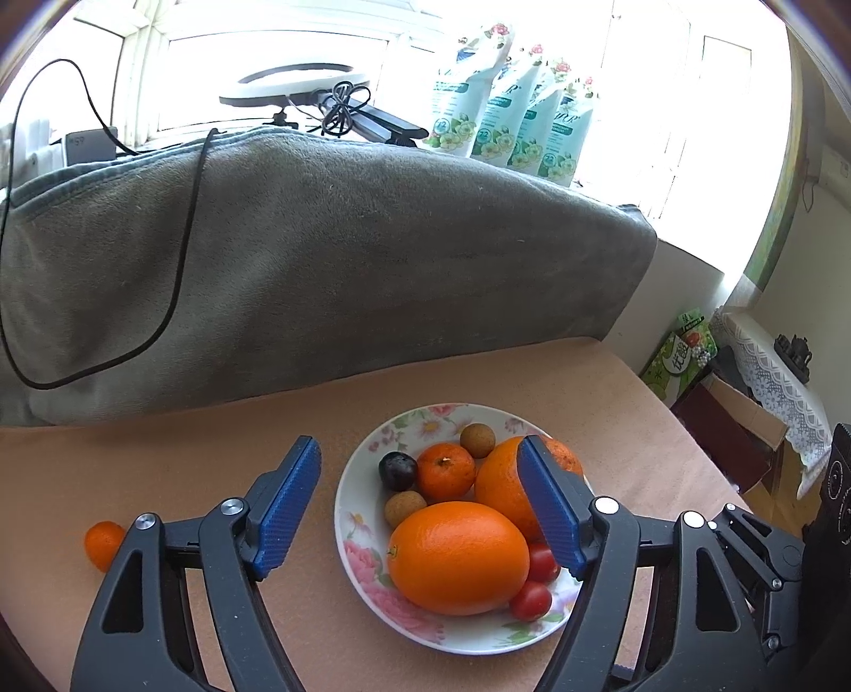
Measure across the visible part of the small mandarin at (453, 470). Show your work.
True size: about 3.8 cm
Edge pixels: (417, 476), (476, 467)
Size in the image = sqrt((476 - 417)^2 + (476 - 467)^2) = 60 px
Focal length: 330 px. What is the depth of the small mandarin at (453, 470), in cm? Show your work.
Distance = focal length * true size / size in the image = 330 * 3.8 / 60 = 20.9 cm
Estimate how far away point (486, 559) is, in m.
0.130
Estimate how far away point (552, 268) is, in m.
0.291
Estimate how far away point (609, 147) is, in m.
1.127
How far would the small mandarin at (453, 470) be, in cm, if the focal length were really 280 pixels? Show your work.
Distance = focal length * true size / size in the image = 280 * 3.8 / 60 = 17.7 cm
